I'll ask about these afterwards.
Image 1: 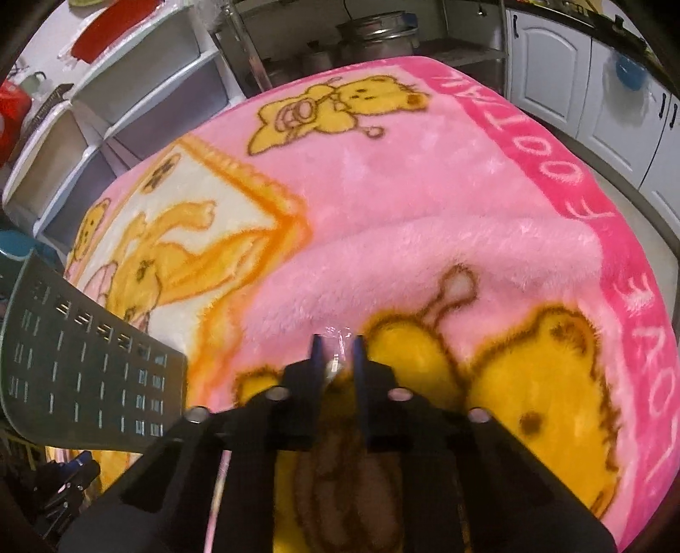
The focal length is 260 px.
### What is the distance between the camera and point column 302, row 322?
The estimated depth of point column 302, row 322 from the camera is 5.3 in.

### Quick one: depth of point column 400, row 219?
Relative to the camera, point column 400, row 219 sits at a depth of 6.0 in.

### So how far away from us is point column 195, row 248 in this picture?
The image puts point column 195, row 248 at a depth of 7.6 in.

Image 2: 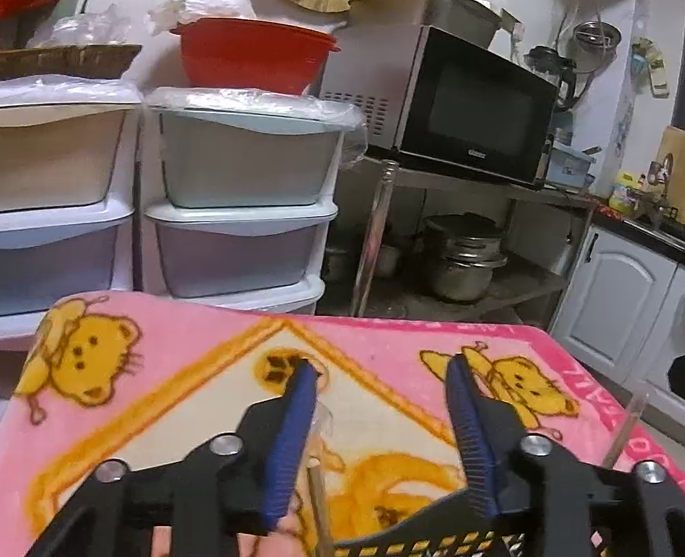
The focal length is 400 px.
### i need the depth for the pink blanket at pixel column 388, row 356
The distance from the camera to the pink blanket at pixel column 388, row 356 is 20.8 in.

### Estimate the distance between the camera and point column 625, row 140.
Judging by eye, point column 625, row 140 is 63.8 in from the camera.

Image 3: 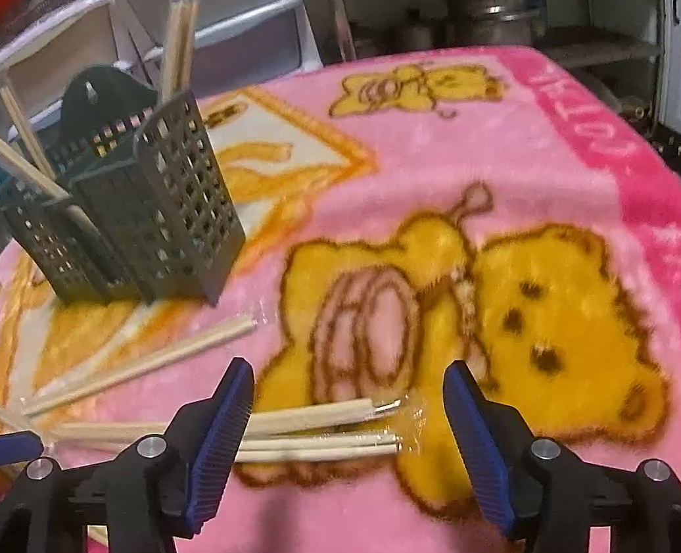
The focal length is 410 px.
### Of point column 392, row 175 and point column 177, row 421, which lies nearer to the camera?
Of point column 392, row 175 and point column 177, row 421, nearest the camera position is point column 177, row 421.

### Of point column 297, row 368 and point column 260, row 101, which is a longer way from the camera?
As for point column 297, row 368 and point column 260, row 101, the farther away is point column 260, row 101.

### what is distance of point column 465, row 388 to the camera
From where the picture was taken, point column 465, row 388 is about 4.0 in away.

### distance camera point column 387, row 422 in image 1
The estimated depth of point column 387, row 422 in image 1 from the camera is 2.7 in.

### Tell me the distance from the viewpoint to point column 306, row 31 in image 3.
The camera is separated from point column 306, row 31 in image 3 by 29.0 in.

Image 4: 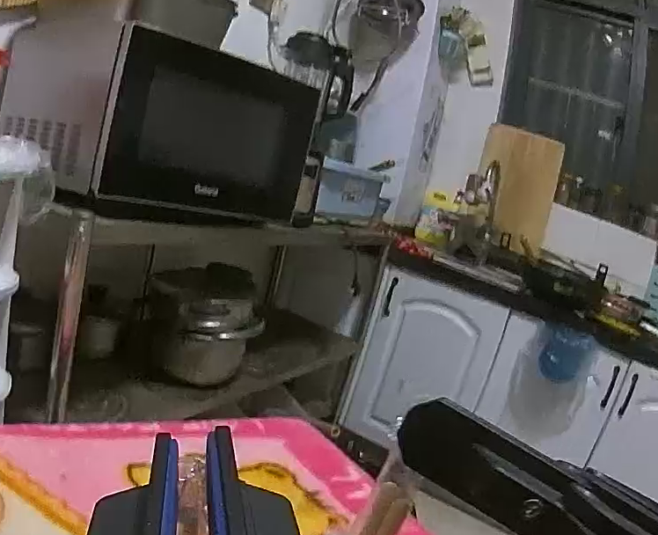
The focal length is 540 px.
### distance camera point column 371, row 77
Point column 371, row 77 has a depth from the camera of 75.6 in.

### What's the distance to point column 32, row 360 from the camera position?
The depth of point column 32, row 360 is 35.1 in.

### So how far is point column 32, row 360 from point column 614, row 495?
Measured point to point, point column 32, row 360 and point column 614, row 495 are 39.2 in apart.

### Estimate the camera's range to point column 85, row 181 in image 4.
The camera depth at point column 85, row 181 in image 4 is 27.6 in.

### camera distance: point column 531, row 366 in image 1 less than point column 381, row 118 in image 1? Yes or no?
Yes

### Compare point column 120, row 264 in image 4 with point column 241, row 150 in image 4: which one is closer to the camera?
Of the two, point column 120, row 264 in image 4 and point column 241, row 150 in image 4, the one nearest the camera is point column 241, row 150 in image 4.

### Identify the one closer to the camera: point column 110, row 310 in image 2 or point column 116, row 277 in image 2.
Depth-wise, of point column 110, row 310 in image 2 and point column 116, row 277 in image 2, the nearer is point column 110, row 310 in image 2.

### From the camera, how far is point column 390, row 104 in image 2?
The estimated depth of point column 390, row 104 in image 2 from the camera is 27.9 in.

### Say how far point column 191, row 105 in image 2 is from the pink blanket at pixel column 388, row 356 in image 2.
A string stretched from point column 191, row 105 in image 2 to the pink blanket at pixel column 388, row 356 in image 2 would measure 16.9 in.

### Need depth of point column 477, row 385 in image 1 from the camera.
Point column 477, row 385 in image 1 lies at roughly 4.0 in from the camera.

